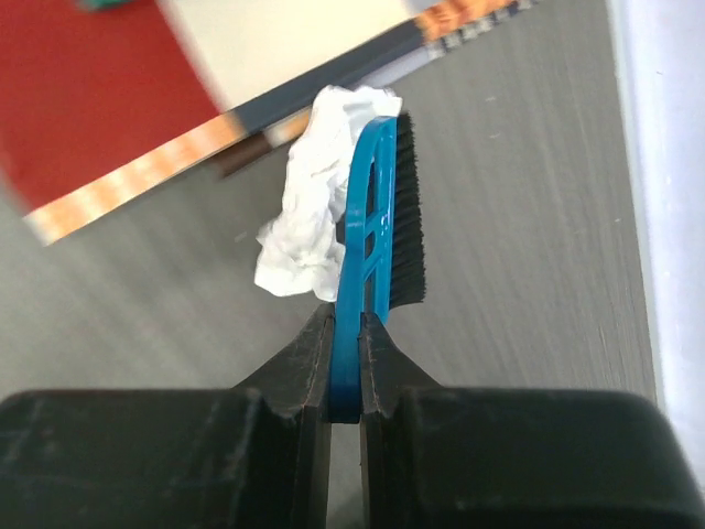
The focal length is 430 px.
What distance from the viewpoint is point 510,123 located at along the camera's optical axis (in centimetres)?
24.7

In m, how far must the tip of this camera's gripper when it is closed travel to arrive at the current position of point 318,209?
0.042

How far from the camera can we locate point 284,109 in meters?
0.179

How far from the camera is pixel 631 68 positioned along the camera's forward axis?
11.08 inches

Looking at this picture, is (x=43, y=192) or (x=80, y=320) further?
(x=80, y=320)

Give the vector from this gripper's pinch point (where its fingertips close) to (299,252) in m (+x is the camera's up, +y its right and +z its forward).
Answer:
(0.022, -0.019, 0.023)

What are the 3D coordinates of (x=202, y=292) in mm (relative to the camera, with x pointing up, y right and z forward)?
(-13, -67, 190)

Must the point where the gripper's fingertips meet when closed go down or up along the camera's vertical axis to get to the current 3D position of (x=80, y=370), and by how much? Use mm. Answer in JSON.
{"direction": "down", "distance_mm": 26}

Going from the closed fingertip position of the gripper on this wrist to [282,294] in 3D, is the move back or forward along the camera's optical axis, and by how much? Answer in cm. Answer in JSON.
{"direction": "forward", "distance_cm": 4.3}

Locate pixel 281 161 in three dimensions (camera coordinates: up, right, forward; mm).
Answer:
(46, -32, 192)

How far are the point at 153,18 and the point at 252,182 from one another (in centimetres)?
6.9

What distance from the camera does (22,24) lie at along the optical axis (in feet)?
0.448

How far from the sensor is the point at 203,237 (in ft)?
0.605

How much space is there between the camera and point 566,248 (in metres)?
0.300

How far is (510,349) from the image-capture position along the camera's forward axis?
0.301m

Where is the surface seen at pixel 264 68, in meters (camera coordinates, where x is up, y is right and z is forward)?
(0.079, -0.036, 0.173)

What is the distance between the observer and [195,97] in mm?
164

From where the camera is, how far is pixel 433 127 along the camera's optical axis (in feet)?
0.732

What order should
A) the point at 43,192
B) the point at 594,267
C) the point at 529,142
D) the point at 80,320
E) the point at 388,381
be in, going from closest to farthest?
the point at 388,381
the point at 43,192
the point at 80,320
the point at 529,142
the point at 594,267

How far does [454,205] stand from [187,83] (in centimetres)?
14.9

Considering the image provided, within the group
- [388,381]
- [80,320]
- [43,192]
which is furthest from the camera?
[80,320]

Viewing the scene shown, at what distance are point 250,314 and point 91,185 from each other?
85 millimetres

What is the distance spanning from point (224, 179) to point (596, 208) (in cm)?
25.8

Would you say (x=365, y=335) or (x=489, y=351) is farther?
(x=489, y=351)

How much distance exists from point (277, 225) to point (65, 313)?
9.0 cm

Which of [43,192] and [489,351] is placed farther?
[489,351]

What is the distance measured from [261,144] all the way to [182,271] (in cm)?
6.4
